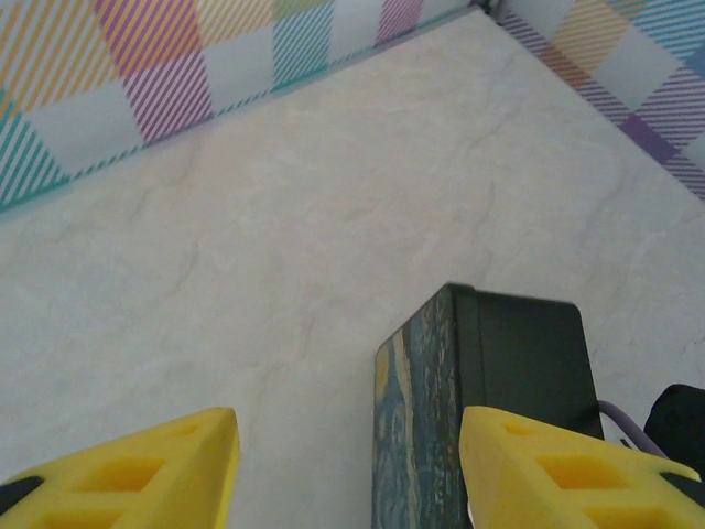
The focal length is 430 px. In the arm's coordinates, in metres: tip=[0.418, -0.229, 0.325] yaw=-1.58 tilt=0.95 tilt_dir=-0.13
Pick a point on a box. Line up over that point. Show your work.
Box: pixel (485, 375)
Going straight down, the gripper lands at: (289, 478)
Gap right in the picture ≈ 0.097 m
Gap up in the picture ≈ 0.045 m
Picture right, in the arm's axes = (cos(yaw), sin(yaw)) = (cos(-1.58), sin(-1.58)) = (-0.009, -1.000)
Picture up, in the arm's axes = (-sin(yaw), cos(yaw)) = (1.000, -0.009)
Move = gap right × picture right + gap up × picture up = 0.097 × (-0.009, -1.000) + 0.045 × (1.000, -0.009) = (0.044, -0.097) m
Goal = tip + move = (0.418, -0.229) + (0.044, -0.097) = (0.462, -0.326) m
Distance to move = √(0.044² + (-0.097)²) = 0.107 m
Lined up before moving (within 0.02 m)? 0.107 ≥ 0.02, so no
